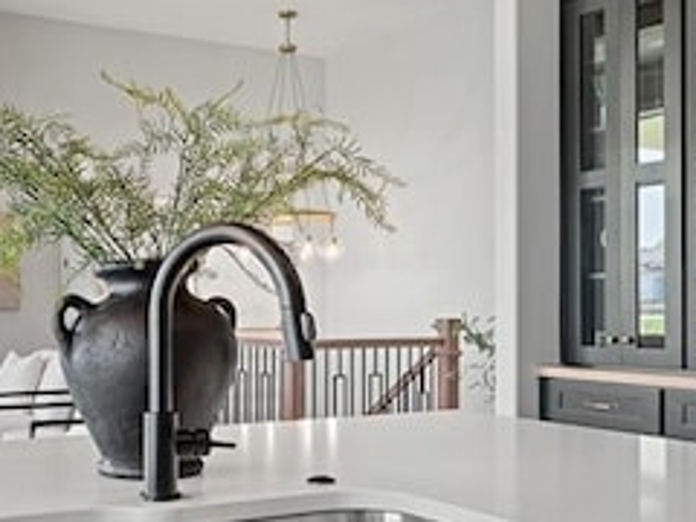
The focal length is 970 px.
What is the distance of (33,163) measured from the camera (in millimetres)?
1462

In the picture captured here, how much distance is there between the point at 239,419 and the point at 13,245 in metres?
4.86

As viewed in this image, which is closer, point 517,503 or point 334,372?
point 517,503

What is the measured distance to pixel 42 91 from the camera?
7.09 meters

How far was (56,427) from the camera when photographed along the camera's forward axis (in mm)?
5044

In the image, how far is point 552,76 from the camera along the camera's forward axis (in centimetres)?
408

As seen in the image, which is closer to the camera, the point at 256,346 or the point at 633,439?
the point at 633,439

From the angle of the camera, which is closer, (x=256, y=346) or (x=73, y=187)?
(x=73, y=187)

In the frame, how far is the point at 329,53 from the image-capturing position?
27.4 ft

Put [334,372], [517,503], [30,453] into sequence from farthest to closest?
1. [334,372]
2. [30,453]
3. [517,503]

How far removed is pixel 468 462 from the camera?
1648 millimetres

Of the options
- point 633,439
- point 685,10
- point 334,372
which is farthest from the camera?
point 334,372

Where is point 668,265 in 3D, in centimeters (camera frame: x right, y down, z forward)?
(110, 2, 366)

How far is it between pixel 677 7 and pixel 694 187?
0.64 m

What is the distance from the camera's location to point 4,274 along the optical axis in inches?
64.6

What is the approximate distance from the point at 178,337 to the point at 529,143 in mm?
2829

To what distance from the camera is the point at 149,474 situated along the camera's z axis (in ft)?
4.23

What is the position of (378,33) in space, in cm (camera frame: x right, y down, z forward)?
(20, -176, 774)

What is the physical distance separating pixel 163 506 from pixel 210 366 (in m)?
0.27

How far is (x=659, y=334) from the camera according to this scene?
3.70m

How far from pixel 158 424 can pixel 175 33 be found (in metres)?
6.77

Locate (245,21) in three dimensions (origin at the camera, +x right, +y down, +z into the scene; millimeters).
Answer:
(-801, -1812, 7404)

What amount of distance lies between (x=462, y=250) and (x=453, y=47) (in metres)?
1.44
